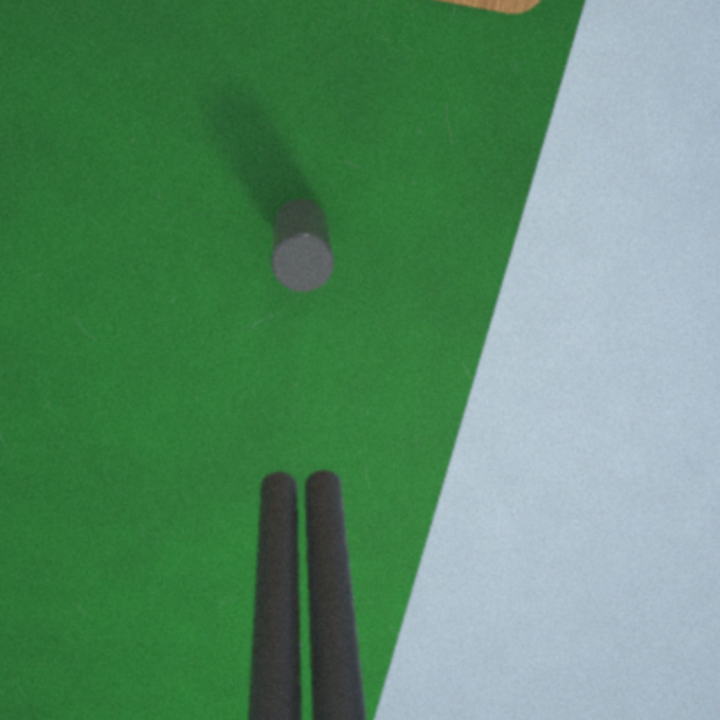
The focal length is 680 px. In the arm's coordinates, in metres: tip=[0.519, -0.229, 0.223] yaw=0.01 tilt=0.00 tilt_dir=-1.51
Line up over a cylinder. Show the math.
Cylinder: pixel (301, 246)
Spot straight below the gripper: (292, 151)
Offset right in the image: about 0.003 m
Offset up in the image: about -0.028 m
Image right, in the arm's axes = (cos(yaw), sin(yaw)) = (cos(0.01), sin(0.01)) = (1.000, 0.010)
Image up, in the arm's axes = (-sin(yaw), cos(yaw)) = (-0.010, 1.000)
Move = offset right * image right + offset up * image up = 0.003 * (1.000, 0.010) + (-0.028) * (-0.010, 1.000) = (0.003, -0.028) m
Goal = tip + move = (0.519, -0.229) + (0.003, -0.028) = (0.522, -0.257) m
Distance to move = sqrt(0.003^2 + (-0.028)^2) = 0.028 m
Lined up to begin with (within 0.02 m)? 0.028 >= 0.02, so no
